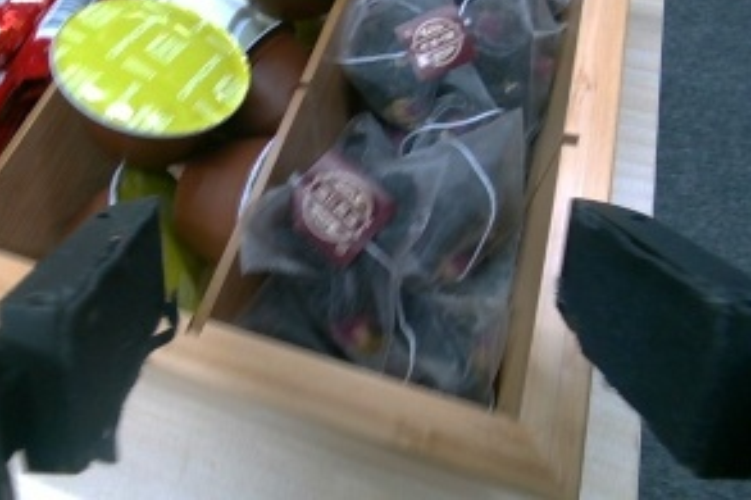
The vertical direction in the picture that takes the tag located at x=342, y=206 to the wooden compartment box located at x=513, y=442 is down.
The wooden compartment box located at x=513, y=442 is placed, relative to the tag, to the right in this shot.
